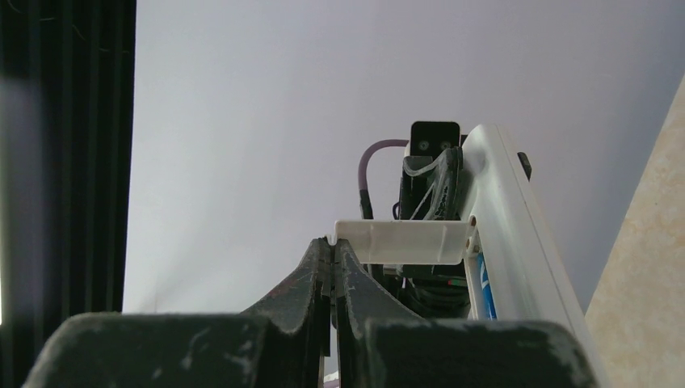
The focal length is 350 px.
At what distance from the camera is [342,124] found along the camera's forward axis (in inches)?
25.30

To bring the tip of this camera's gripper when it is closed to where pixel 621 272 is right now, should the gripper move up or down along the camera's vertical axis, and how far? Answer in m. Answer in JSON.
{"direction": "down", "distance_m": 0.090}

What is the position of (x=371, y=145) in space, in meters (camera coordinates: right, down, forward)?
(0.053, -0.094, 0.641)

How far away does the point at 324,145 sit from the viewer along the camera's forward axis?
657 millimetres

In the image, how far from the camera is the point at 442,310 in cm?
26.6

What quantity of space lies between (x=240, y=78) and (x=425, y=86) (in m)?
0.341

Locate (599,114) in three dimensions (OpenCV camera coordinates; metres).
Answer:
(0.417, -0.133, 0.560)

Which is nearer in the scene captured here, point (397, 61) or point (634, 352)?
point (634, 352)

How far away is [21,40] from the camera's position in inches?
59.65

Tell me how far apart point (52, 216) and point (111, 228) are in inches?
13.42

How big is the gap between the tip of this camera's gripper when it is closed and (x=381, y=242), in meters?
0.021

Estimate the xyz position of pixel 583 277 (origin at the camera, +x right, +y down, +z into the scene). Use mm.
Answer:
(432, 146, 620)

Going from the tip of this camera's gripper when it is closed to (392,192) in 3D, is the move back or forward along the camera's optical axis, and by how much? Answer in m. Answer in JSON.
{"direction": "forward", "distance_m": 0.506}

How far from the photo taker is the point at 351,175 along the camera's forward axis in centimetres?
66.0

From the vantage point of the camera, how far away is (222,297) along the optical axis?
2.547ft

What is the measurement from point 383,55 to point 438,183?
49.3 centimetres

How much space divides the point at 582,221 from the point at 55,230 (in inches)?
89.95

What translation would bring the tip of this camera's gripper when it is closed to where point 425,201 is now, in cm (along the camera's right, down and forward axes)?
(5.0, -1.8, 4.4)

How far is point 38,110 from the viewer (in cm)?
163.0

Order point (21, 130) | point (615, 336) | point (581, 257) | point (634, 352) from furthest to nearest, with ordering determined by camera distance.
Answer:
point (21, 130), point (581, 257), point (615, 336), point (634, 352)

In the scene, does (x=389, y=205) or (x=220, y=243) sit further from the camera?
(x=220, y=243)

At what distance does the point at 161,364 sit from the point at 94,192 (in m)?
2.383

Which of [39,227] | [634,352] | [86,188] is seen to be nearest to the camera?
[634,352]

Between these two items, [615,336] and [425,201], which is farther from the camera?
[615,336]

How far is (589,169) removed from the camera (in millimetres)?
580

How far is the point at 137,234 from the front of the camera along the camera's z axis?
0.781 metres

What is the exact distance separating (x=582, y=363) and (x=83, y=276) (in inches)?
100.08
